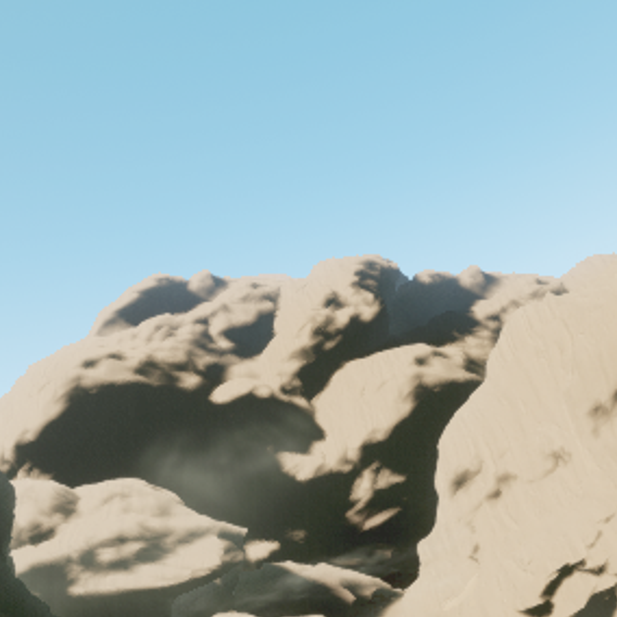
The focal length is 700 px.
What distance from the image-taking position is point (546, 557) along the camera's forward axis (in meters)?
61.3

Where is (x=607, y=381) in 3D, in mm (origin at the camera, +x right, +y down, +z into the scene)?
(30198, 7573, 66786)

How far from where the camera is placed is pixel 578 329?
7567cm

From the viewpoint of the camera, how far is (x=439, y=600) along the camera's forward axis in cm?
7284

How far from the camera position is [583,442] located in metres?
68.3

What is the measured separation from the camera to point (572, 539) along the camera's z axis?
196 ft

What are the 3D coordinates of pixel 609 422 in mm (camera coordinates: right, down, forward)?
(30873, 11863, 67222)

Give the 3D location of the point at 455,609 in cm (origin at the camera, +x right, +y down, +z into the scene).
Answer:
(1546, 3167, 6776)

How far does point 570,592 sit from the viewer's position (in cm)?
5753

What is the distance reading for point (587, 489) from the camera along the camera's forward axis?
64801mm

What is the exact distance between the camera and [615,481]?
205ft

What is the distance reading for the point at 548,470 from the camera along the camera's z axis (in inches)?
2904
